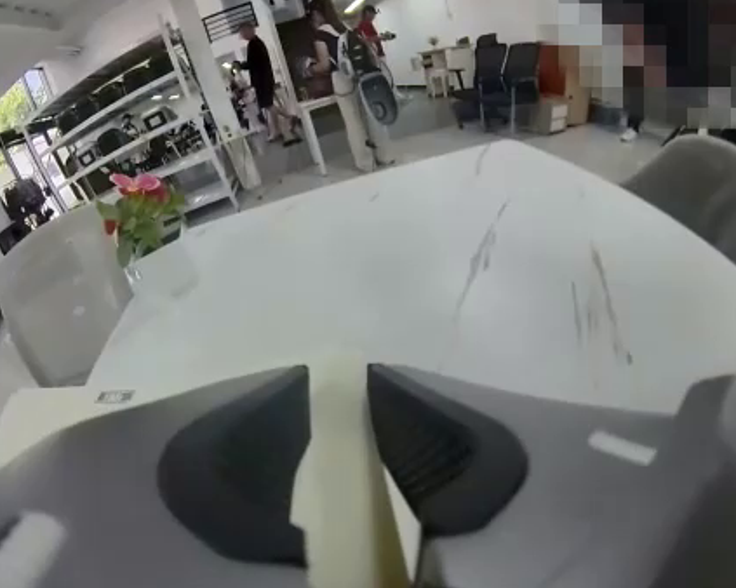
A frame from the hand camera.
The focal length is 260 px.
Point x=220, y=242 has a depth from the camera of 36 centimetres.
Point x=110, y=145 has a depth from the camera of 157 centimetres.
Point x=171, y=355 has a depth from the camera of 22 centimetres.
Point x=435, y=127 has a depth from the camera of 297 centimetres.
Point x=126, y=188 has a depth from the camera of 20 centimetres.
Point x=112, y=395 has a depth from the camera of 18 centimetres.
